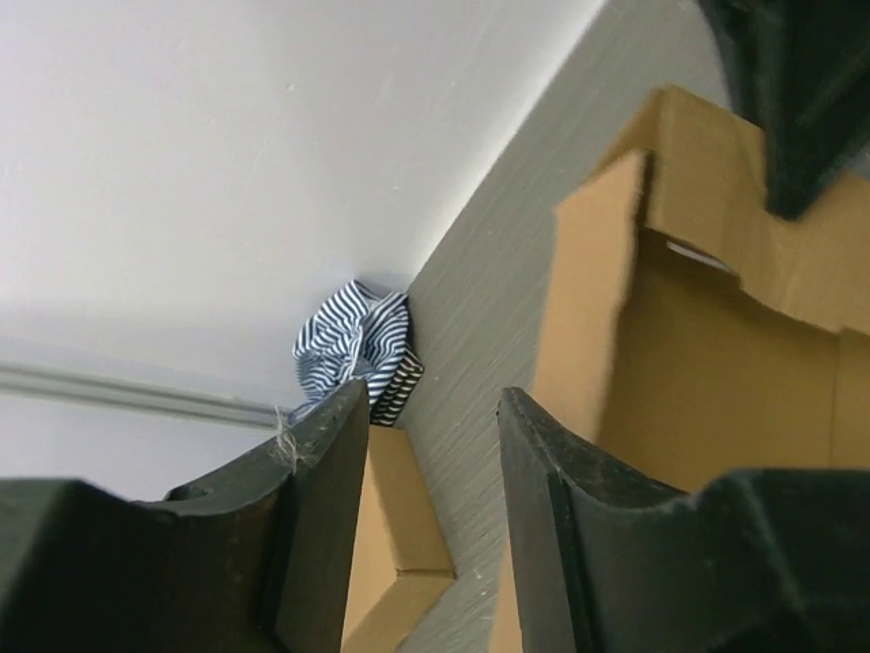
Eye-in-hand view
Compared with the jaws, the box at (704, 347) is off to the right.
In this image, the depth of the box at (704, 347) is roughly 9.2 inches.
